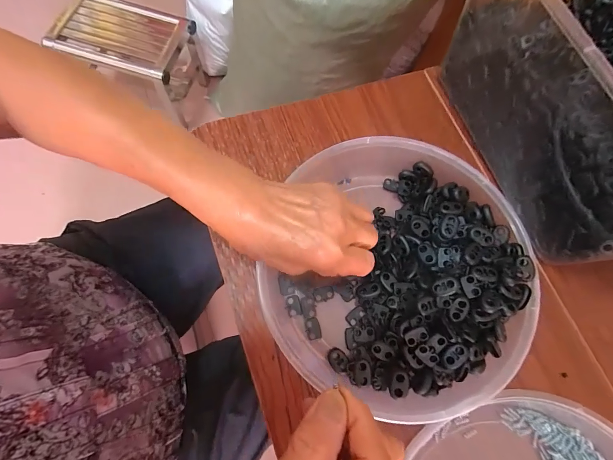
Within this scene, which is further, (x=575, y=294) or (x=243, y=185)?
(x=575, y=294)

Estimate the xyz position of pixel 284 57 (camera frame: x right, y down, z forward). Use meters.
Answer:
(-0.039, -0.314, 0.582)

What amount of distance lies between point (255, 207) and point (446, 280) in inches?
6.35

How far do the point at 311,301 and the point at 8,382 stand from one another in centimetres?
20.4

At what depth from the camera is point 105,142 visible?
22.4cm

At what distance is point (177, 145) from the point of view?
0.218 meters

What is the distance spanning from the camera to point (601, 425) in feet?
0.769

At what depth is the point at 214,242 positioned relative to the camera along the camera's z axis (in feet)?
0.978

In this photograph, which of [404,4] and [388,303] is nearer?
[388,303]

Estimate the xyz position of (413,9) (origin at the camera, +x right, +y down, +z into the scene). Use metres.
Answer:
(0.160, -0.330, 0.481)

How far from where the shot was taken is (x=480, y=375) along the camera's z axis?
24.8 cm

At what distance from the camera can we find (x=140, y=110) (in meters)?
0.222

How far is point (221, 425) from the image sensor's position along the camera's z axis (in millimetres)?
332

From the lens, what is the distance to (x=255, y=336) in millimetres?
275

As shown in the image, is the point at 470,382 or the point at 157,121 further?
the point at 470,382

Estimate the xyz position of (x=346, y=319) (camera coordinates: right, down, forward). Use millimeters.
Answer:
(35, 78, 279)

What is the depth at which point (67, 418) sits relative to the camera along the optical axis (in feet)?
0.688

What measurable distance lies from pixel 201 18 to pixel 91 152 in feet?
2.486

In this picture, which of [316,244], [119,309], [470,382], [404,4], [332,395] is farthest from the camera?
[404,4]

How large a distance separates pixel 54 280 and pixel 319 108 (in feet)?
0.995

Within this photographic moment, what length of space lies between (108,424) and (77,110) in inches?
9.10

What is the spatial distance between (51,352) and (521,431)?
358 mm

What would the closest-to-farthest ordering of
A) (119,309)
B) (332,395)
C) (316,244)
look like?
(332,395), (316,244), (119,309)
